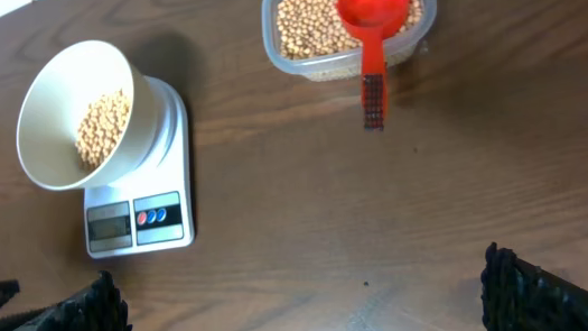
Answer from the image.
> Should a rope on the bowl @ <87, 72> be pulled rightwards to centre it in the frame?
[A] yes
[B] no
A
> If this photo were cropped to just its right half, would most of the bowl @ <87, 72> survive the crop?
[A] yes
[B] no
B
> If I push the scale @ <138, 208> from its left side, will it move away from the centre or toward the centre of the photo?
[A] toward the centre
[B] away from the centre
A
